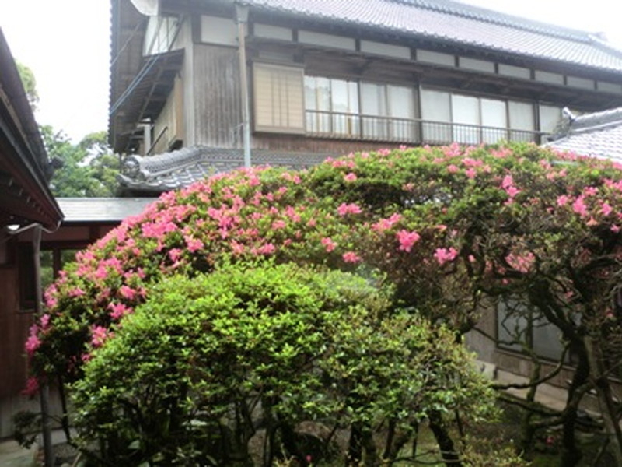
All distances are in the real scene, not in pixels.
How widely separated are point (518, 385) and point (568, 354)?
4.51 metres

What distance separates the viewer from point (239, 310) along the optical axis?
127 inches

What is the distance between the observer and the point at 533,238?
4484 mm

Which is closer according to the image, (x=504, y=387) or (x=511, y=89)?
(x=504, y=387)

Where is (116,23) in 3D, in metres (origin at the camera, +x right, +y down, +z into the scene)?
(-6.17, -6.64, 16.59)

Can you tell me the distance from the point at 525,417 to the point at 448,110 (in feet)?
36.7

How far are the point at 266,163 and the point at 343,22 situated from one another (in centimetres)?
398

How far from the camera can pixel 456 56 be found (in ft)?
51.5

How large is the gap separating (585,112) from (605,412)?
16.2 metres

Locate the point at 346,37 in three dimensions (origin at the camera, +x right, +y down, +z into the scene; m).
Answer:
(0.96, -5.33, 14.28)

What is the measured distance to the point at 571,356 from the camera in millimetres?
10016

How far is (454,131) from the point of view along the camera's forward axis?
1622 cm

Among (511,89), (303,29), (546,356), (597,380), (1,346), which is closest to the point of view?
(597,380)

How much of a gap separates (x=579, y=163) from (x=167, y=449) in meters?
4.78

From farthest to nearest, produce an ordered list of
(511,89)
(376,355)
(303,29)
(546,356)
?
(511,89) → (303,29) → (546,356) → (376,355)

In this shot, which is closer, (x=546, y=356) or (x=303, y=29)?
(x=546, y=356)

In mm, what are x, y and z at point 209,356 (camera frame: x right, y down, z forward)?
(-600, 728, 3096)

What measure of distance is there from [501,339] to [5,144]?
11341 mm

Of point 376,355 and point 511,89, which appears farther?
point 511,89

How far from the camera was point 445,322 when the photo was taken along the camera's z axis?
429 cm

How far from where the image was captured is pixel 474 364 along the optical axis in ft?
11.2

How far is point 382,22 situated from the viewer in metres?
17.2

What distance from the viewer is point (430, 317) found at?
4.26 m
